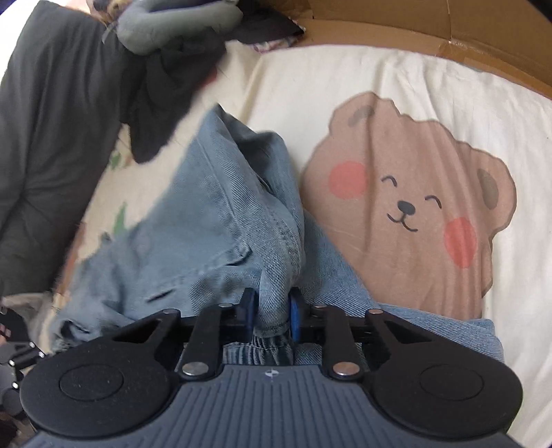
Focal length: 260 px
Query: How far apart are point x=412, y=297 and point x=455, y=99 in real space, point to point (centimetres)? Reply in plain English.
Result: As the crow flies, point x=412, y=297 to point x=455, y=99 is 20.5 centimeters.
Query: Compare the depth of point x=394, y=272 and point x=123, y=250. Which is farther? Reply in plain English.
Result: Of point x=394, y=272 and point x=123, y=250, the one with the larger depth is point x=123, y=250.
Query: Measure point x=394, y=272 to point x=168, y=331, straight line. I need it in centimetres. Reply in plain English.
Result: The actual distance between point x=394, y=272 and point x=168, y=331 is close to 15.7 centimeters.
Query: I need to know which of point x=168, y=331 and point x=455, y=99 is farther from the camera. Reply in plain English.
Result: Of the pair point x=168, y=331 and point x=455, y=99, the one farther out is point x=455, y=99.
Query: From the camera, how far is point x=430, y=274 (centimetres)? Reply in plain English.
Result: The range from the camera to point x=430, y=274 is 15.9 centimeters.
